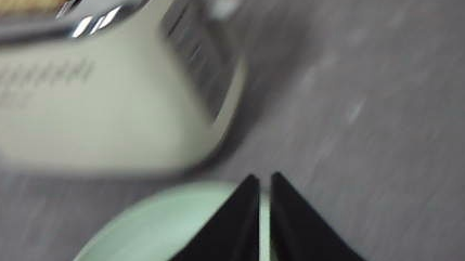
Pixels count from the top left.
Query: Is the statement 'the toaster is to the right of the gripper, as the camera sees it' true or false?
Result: False.
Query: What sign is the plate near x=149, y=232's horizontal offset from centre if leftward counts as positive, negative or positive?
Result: Positive.
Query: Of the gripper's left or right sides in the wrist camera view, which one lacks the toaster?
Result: Right.
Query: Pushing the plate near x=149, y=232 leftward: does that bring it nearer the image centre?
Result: No.
